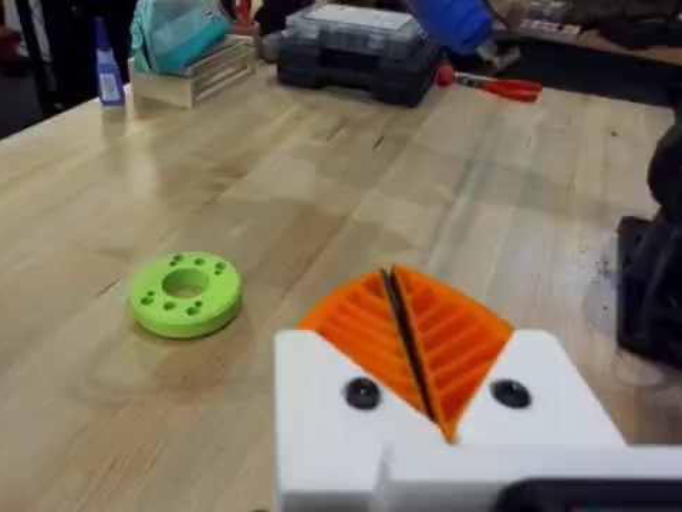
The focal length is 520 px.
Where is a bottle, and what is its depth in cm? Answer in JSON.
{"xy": [110, 86], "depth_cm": 74.1}
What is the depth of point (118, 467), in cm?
31.1
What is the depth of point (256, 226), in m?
0.52
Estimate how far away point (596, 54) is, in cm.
130.0
